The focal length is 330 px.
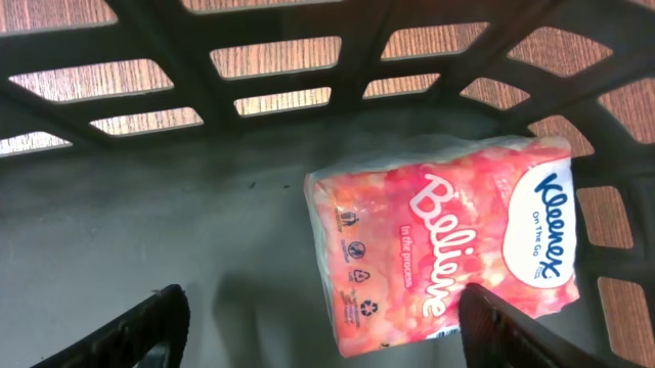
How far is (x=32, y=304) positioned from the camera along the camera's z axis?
4.11 inches

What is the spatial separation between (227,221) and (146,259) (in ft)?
0.095

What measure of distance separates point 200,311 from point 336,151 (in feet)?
0.235

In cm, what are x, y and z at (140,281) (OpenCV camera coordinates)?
(-6.2, 3.2, 10.9)

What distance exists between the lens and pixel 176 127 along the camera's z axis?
0.107 metres

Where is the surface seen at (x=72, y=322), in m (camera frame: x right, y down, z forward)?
(-0.082, 0.044, 0.105)

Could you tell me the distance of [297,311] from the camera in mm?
116

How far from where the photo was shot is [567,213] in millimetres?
100

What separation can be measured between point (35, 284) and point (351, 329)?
10.1 centimetres

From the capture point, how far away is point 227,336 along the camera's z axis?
4.38 inches

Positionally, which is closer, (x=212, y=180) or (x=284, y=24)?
(x=284, y=24)

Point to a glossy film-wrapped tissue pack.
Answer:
(450, 240)

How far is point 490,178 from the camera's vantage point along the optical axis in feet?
0.324

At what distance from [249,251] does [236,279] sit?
0.010 meters

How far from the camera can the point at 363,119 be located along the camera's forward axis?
0.396ft

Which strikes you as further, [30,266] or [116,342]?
[30,266]

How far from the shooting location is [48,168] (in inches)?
4.27
